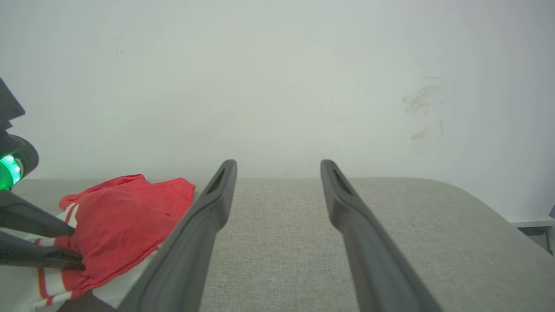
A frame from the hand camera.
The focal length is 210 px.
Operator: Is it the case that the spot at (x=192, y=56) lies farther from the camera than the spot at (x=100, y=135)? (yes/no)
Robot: No.
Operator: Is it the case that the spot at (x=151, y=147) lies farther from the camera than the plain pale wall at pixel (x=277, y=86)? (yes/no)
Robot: Yes.
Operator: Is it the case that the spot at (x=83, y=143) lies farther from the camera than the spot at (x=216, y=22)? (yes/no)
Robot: Yes.
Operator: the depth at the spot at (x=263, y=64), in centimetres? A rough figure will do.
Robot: Roughly 49 centimetres.
